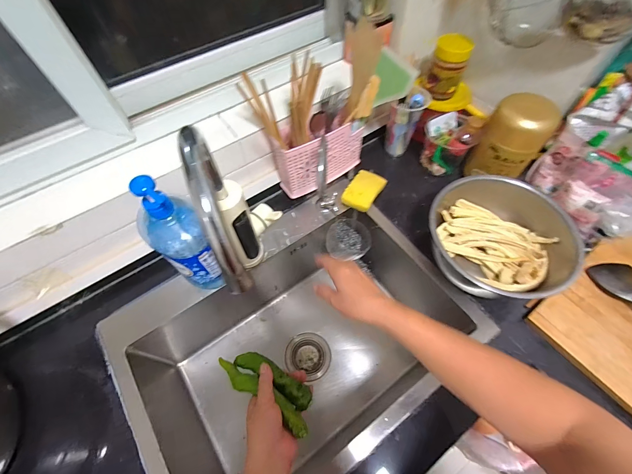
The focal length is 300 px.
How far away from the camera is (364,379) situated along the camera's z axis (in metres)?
0.682

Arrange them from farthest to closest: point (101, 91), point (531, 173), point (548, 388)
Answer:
point (531, 173)
point (101, 91)
point (548, 388)

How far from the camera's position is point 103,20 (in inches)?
26.32

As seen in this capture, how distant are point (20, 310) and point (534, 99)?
983 mm

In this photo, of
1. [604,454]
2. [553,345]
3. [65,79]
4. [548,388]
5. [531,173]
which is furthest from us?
[531,173]

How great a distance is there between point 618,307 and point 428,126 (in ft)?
1.602

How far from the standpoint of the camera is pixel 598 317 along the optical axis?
20.29 inches

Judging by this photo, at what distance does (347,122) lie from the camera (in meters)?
0.569

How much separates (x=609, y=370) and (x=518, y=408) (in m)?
0.345

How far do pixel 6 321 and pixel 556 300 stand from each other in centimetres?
95.8

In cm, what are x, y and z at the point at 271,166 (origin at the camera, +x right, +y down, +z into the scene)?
(-9.6, -15.4, 65.0)

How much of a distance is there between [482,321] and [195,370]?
616 mm

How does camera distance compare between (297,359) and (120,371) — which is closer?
(120,371)

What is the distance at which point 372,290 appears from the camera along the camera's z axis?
395 mm

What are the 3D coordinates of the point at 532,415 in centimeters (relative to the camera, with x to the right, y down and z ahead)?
(19.9, 16.4, 27.3)

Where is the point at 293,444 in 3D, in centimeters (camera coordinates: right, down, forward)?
(-2.8, 26.3, 37.8)

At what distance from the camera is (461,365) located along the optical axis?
309mm

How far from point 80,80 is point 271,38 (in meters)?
0.407

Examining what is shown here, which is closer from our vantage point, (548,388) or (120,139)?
(548,388)

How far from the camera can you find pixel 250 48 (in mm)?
682

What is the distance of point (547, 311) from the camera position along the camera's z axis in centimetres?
52.2

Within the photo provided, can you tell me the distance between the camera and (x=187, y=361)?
0.694m

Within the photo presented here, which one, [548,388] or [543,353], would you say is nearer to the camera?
[548,388]
